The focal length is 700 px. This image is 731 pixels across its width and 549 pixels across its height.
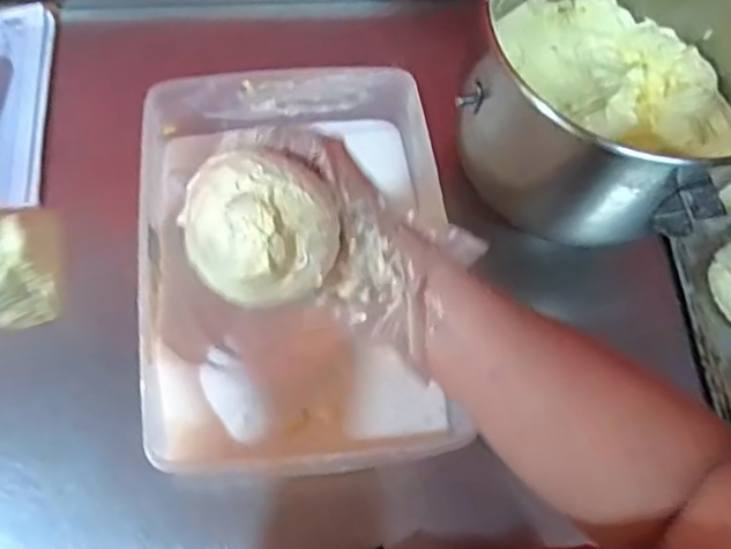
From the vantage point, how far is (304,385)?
56.9cm

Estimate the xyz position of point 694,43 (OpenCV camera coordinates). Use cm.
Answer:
(28.2, -20.2, 64.1)

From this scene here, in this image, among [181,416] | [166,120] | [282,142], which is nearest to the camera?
[282,142]

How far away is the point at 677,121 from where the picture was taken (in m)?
0.618

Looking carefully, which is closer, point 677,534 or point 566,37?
point 677,534

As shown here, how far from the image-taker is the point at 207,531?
1.833ft

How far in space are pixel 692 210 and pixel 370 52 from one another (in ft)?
1.624

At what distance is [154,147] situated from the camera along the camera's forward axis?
598mm

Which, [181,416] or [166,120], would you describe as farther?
[166,120]

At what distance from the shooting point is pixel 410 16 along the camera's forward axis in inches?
32.97

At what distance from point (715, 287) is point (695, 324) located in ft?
0.120

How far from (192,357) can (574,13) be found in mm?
457

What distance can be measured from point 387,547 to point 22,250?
16.27 inches

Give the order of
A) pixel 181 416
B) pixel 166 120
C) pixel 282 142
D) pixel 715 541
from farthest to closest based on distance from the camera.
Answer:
pixel 166 120
pixel 181 416
pixel 282 142
pixel 715 541

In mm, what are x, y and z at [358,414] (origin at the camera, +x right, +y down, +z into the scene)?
(-8, 110, 560)

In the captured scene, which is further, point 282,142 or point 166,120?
point 166,120

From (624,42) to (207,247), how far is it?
1.509 ft

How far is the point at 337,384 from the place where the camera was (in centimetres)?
56.6

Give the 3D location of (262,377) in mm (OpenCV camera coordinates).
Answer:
(-88, 85, 576)

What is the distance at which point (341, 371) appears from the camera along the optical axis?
0.566 metres

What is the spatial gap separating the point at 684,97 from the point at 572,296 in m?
0.278

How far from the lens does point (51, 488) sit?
22.15 inches

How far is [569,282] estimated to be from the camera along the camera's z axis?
834mm
